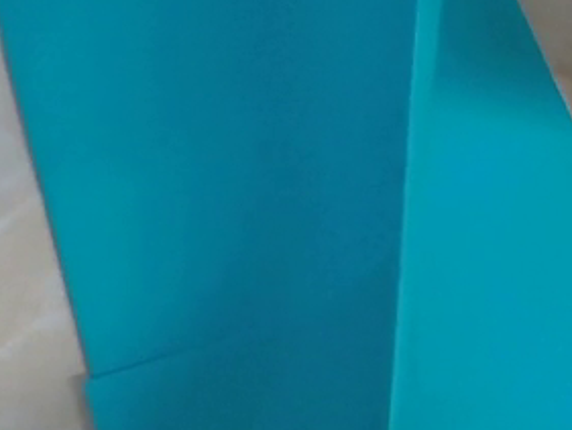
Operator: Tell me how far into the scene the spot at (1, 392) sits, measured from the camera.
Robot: roughly 0.107m
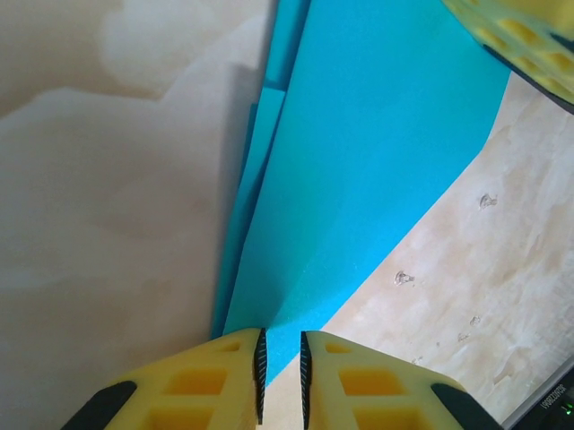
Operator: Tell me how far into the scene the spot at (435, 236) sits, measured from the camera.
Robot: roughly 0.134m
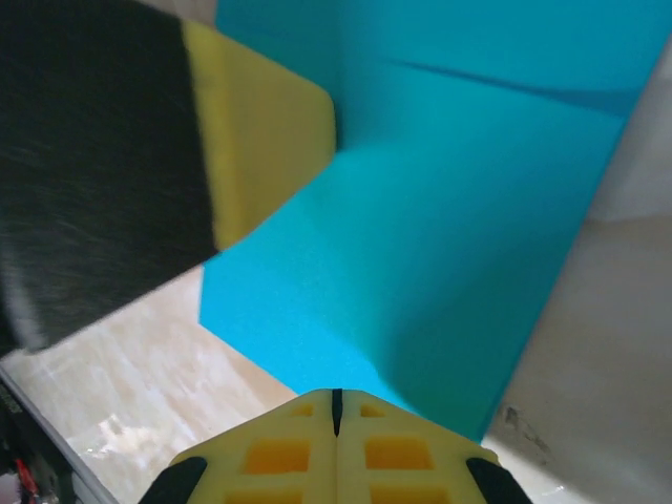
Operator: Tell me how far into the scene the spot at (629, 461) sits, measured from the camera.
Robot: roughly 0.077m
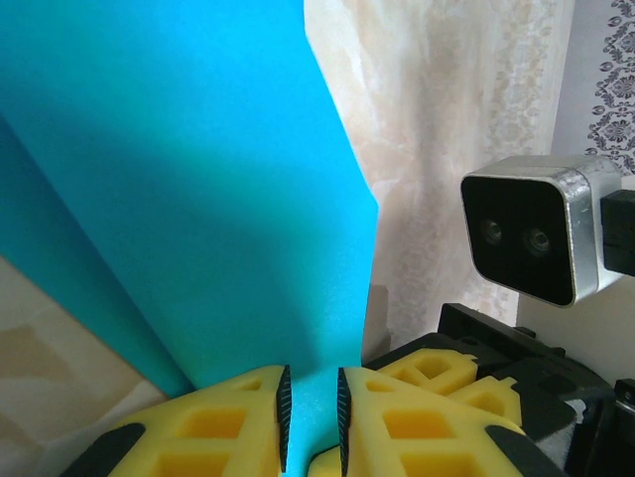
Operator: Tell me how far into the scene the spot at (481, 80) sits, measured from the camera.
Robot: roughly 0.216m
